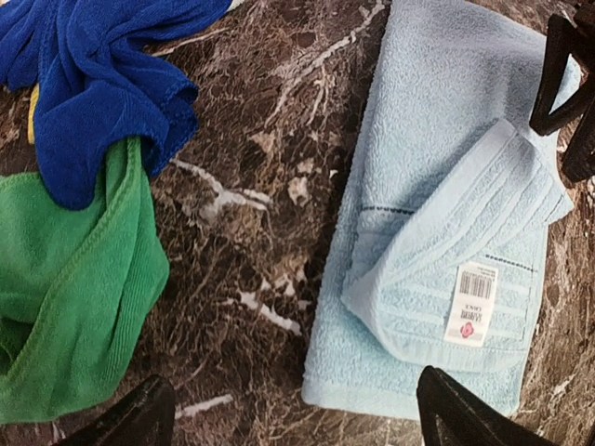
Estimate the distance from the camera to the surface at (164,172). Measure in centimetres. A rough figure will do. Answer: 18
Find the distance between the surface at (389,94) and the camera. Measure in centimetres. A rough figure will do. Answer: 16
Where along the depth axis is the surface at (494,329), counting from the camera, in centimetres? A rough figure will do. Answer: 16
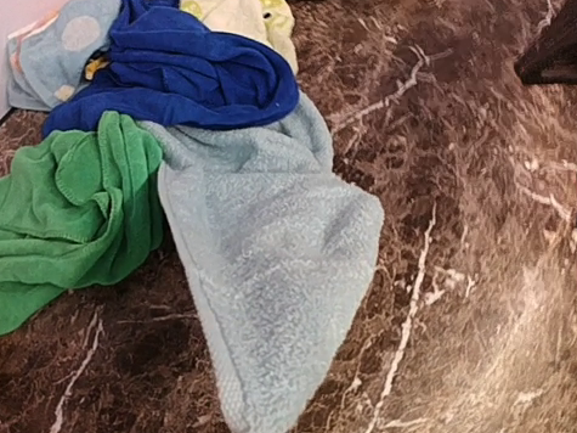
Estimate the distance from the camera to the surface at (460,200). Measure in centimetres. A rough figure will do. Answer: 37
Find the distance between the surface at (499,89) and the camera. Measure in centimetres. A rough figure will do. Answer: 43
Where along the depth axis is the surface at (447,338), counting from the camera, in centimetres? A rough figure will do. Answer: 31
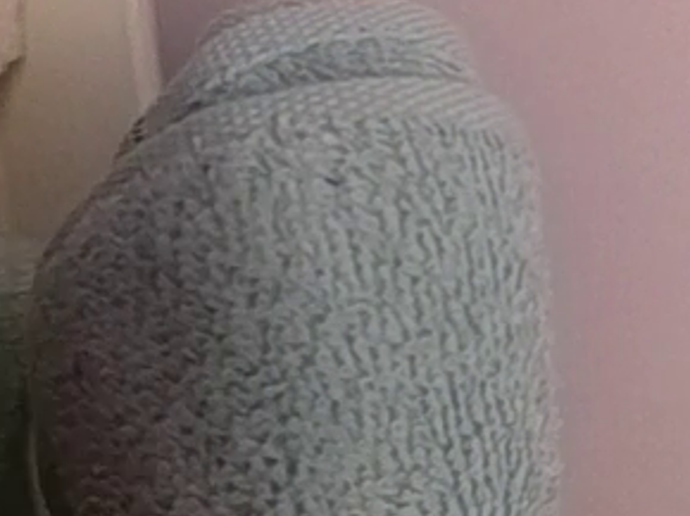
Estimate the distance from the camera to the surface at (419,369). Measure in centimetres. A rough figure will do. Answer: 7
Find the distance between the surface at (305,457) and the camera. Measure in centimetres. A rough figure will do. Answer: 7
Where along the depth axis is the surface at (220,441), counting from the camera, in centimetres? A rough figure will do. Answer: 7
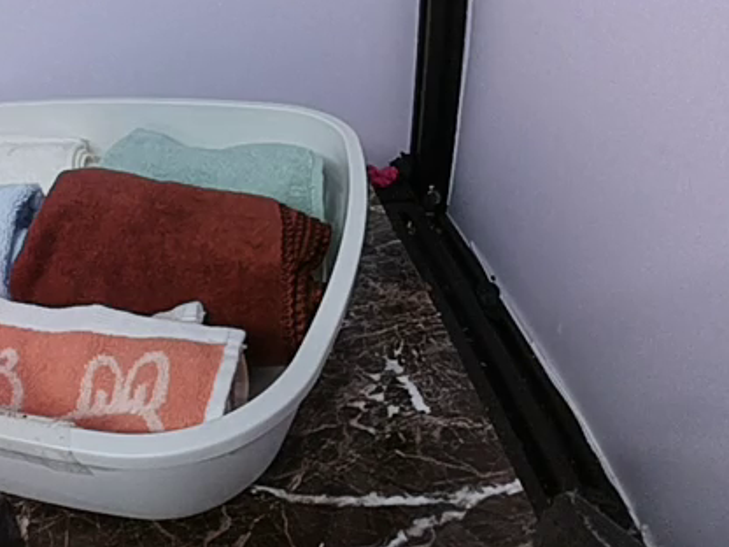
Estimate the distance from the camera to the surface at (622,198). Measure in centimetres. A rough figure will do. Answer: 29
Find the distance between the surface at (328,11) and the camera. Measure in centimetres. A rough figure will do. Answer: 43
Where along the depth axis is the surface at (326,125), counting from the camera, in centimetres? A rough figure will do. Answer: 35
